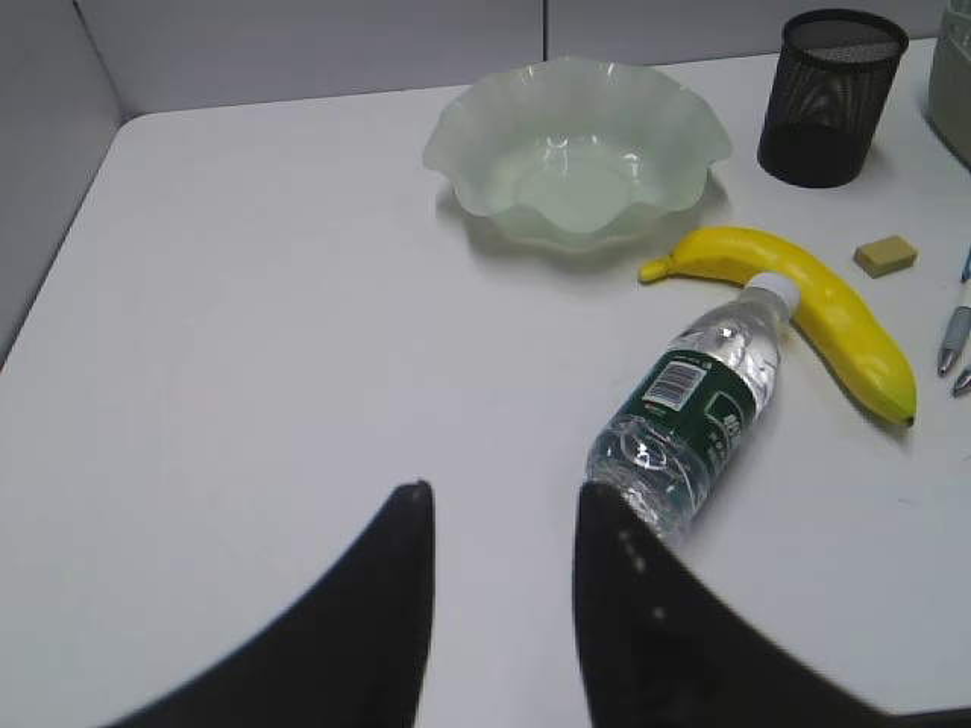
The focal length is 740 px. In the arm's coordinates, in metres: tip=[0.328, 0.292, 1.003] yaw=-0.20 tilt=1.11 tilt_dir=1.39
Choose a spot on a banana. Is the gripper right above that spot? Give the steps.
Banana: pixel (827, 302)
Spot straight below the gripper: below the image
Error right in the image ≈ 0.187 m
Error up in the image ≈ 0.258 m
Image right, in the arm's axes = (cos(yaw), sin(yaw)) = (cos(-0.20), sin(-0.20)) = (0.980, -0.199)
Image up, in the arm's axes = (-sin(yaw), cos(yaw)) = (0.199, 0.980)
Move = error right · image right + error up · image up = 0.187 · (0.980, -0.199) + 0.258 · (0.199, 0.980) = (0.235, 0.216) m
New position = tip + move = (0.328, 0.292) + (0.235, 0.216) = (0.563, 0.508) m
Distance to move = √(0.235² + 0.216²) = 0.319 m
Lined up (within 0.02 m)? 0.319 ≥ 0.02, so no
